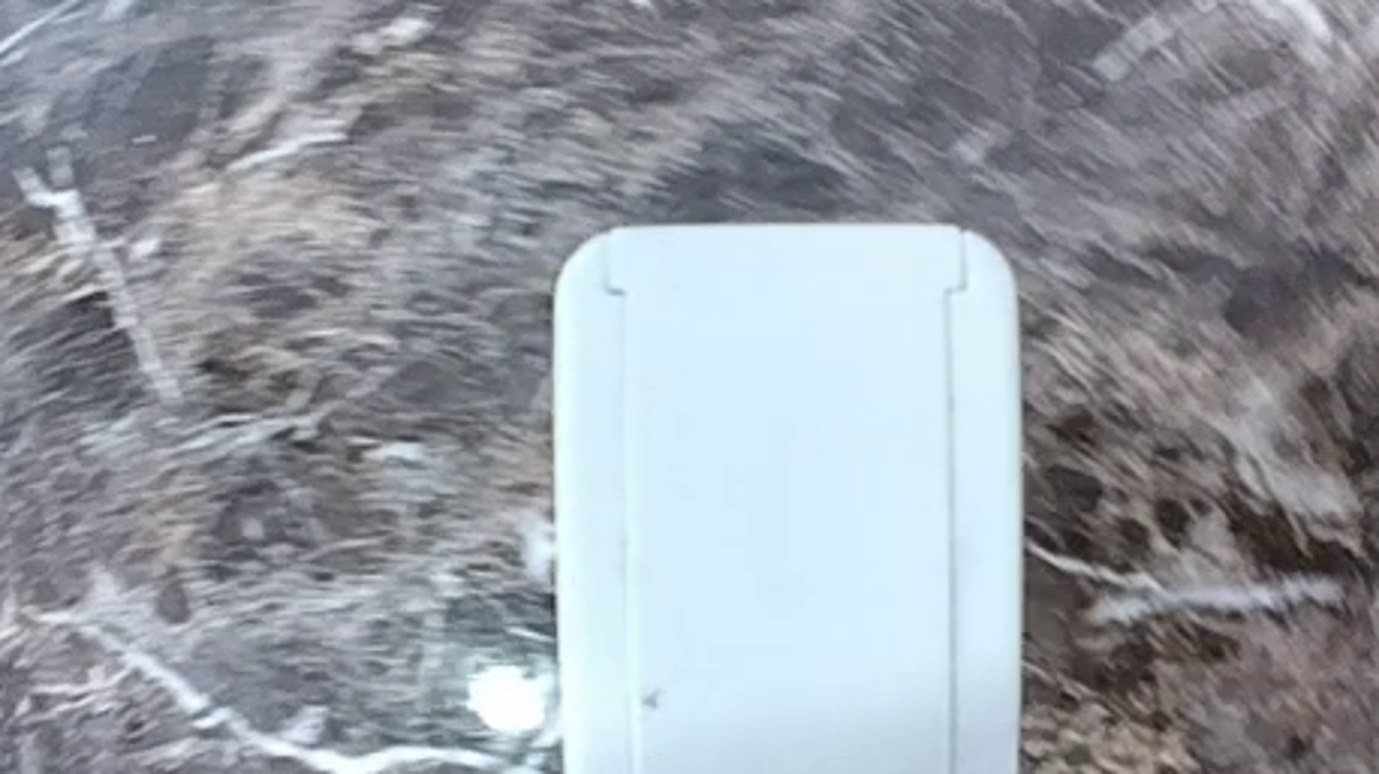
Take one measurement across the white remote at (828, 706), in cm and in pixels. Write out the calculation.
Actual size ≈ 3.4 cm
Edges: (564, 706), (1016, 706)
Size in pixels = 1016 - 564 = 452 px
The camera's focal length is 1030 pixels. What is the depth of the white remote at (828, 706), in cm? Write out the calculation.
Depth = focal length · actual size / size in pixels = 1030 · 3.4 / 452 = 7.7 cm
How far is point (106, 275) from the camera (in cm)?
27.9
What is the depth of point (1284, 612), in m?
0.173
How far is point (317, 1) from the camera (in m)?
0.284
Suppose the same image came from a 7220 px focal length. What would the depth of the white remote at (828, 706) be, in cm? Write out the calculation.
Depth = focal length · actual size / size in pixels = 7220 · 3.4 / 452 = 54.3 cm
